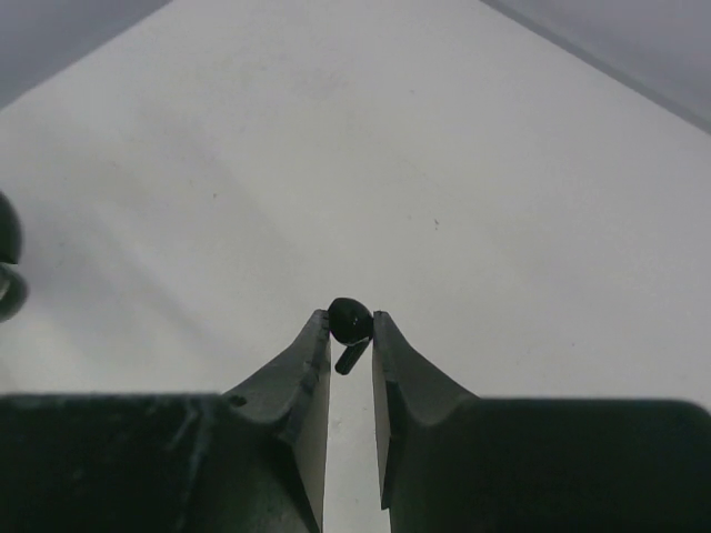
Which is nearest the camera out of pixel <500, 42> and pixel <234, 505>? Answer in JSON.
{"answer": "pixel <234, 505>"}
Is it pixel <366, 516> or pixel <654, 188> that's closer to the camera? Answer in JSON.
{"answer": "pixel <366, 516>"}
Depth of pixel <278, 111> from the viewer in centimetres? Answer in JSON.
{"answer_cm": 50.1}
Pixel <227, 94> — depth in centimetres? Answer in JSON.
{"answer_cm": 51.4}
